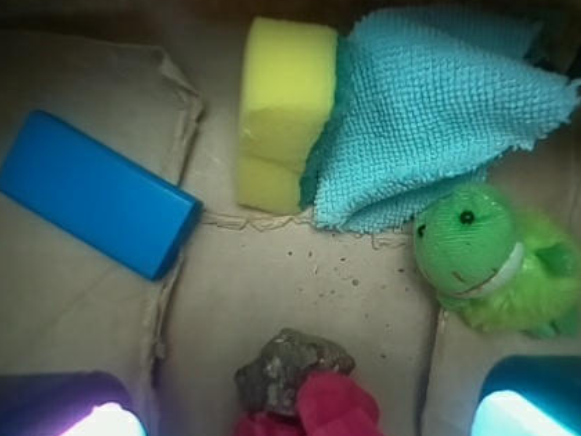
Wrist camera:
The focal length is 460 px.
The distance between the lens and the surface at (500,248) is 130 mm.
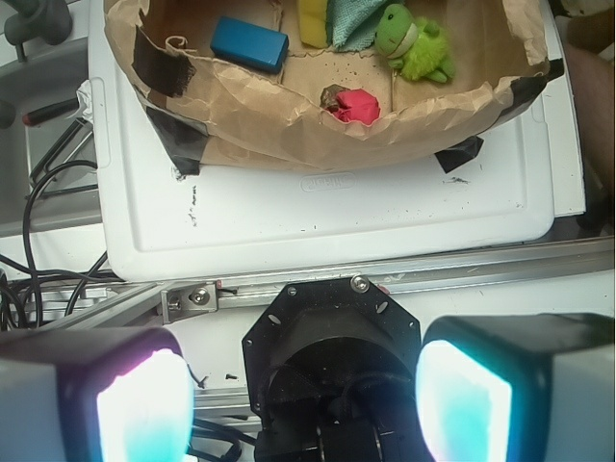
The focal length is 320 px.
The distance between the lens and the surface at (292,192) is 286 mm.
